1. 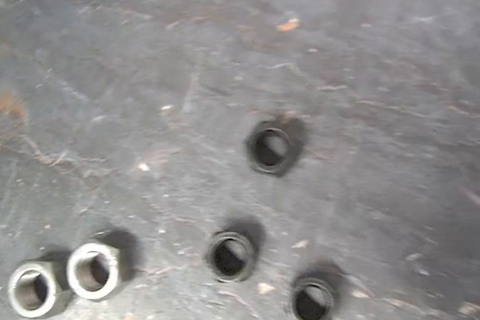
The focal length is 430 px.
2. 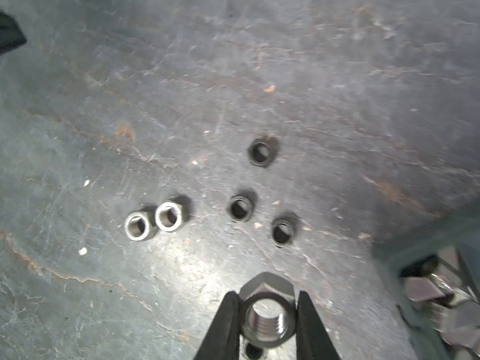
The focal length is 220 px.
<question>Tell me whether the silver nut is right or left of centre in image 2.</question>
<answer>left</answer>
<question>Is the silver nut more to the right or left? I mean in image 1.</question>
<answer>left</answer>
